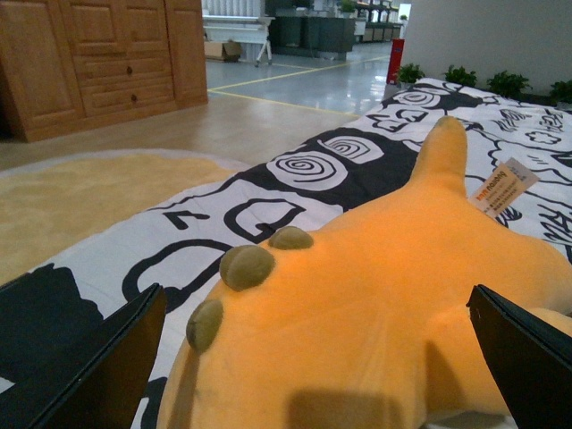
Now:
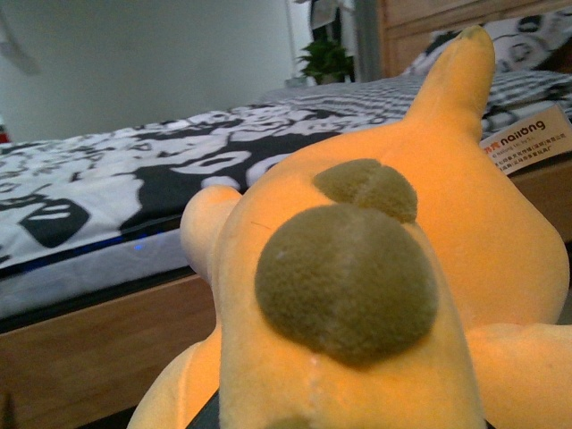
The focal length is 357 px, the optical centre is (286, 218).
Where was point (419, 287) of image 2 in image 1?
on the gripper
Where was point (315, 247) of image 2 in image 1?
moved
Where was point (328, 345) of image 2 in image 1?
moved
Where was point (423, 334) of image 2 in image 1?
on the gripper
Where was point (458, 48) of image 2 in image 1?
moved
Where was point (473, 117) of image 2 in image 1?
moved
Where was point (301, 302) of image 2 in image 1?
moved
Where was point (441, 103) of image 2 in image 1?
moved
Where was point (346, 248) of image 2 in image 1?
moved
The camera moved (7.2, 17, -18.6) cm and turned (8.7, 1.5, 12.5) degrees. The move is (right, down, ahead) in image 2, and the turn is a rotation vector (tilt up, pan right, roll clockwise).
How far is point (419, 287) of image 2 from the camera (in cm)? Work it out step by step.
Match in image 1: it moves with the camera, so can't triangulate
Estimated depth: about 6.3 cm
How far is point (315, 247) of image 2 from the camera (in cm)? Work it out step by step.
Match in image 1: it moved, so can't triangulate
Estimated depth: about 6.3 cm
